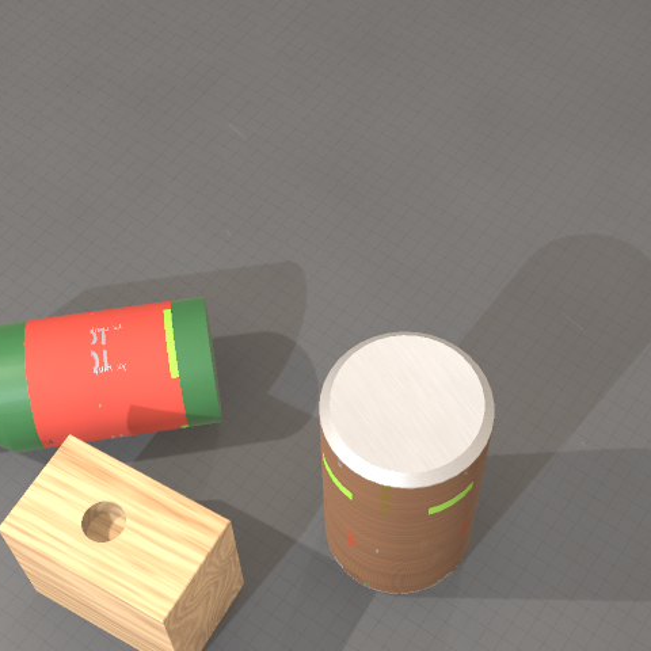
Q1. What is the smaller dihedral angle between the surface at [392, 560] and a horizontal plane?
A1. about 90°

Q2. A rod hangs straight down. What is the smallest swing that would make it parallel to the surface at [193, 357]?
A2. about 64°

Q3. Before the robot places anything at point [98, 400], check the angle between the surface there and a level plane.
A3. about 52°

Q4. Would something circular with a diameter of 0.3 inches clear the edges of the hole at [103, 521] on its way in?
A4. yes

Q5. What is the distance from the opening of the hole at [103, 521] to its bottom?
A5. about 0.5 inches

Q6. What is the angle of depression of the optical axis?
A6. about 59°

